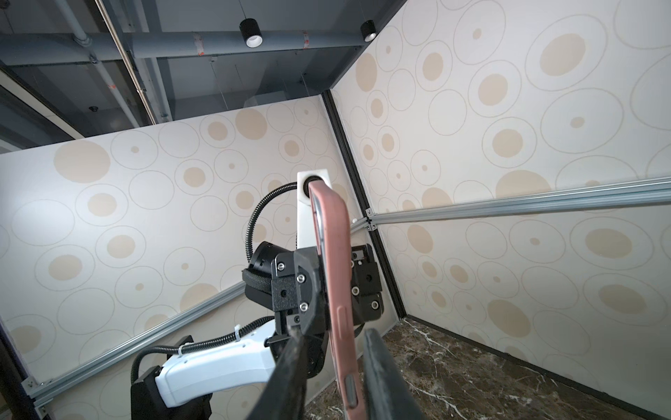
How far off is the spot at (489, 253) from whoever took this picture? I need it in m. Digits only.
0.640
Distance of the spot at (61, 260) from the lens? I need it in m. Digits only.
0.571
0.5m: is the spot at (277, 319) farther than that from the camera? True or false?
false
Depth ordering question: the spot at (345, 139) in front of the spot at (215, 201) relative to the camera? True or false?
false
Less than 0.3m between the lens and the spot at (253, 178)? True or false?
false
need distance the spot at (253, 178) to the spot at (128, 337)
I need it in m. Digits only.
0.528
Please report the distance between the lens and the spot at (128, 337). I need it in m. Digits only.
0.618
